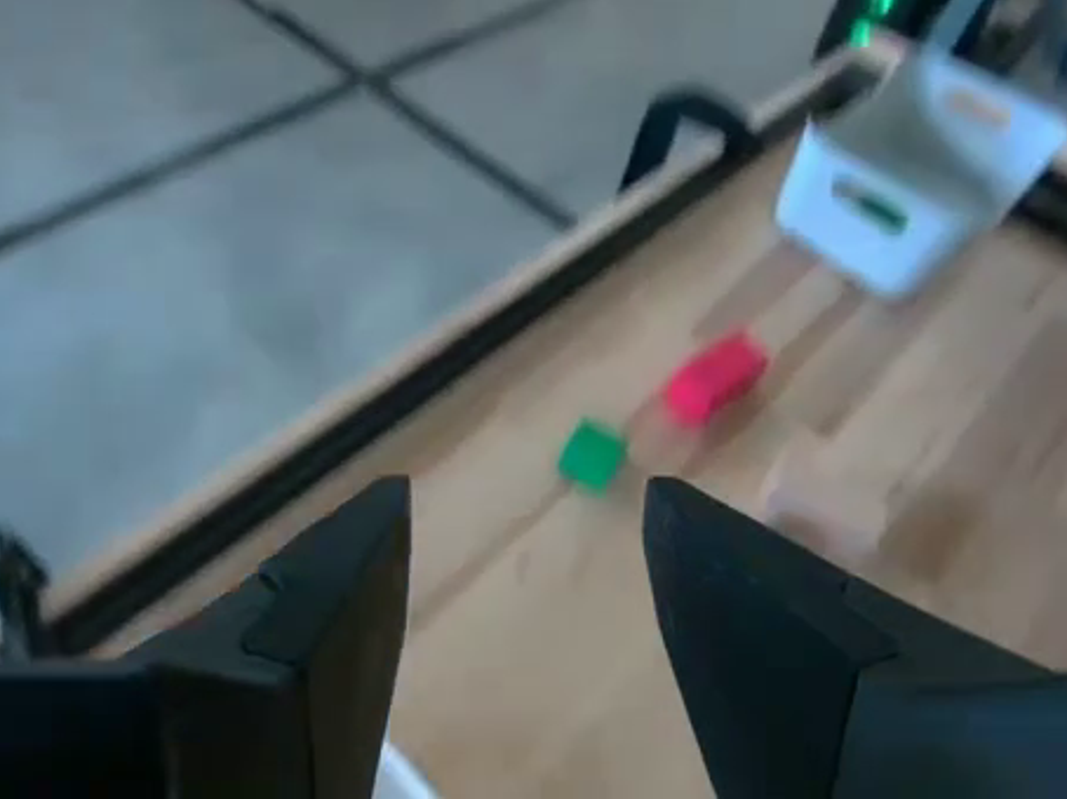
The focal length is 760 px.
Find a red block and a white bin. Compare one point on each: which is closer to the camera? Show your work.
Red block: at (717, 374), depth ≈ 46.2 cm
White bin: at (948, 175), depth ≈ 64.5 cm
Comparison: 46.2 < 64.5
Closer: red block
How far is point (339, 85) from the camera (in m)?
2.211
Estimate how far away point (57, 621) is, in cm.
35.0
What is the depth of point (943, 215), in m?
0.496
